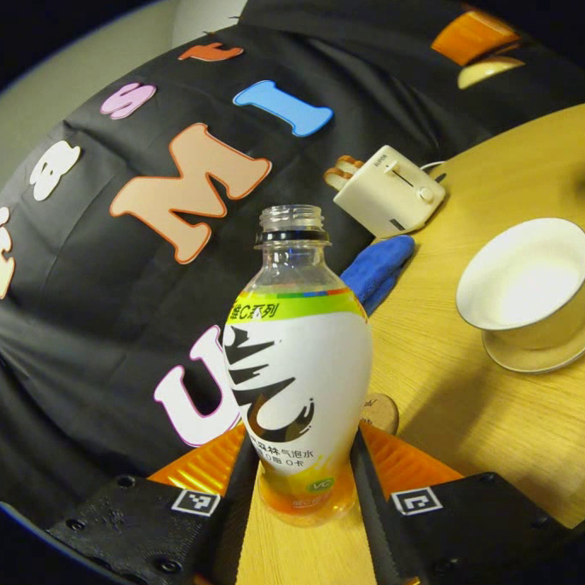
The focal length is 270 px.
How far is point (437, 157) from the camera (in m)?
0.642
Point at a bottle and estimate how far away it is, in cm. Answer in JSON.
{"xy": [298, 335], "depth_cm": 8.4}
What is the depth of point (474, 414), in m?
0.121
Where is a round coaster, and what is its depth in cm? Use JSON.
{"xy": [385, 414], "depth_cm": 17.9}
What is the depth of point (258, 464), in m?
0.112
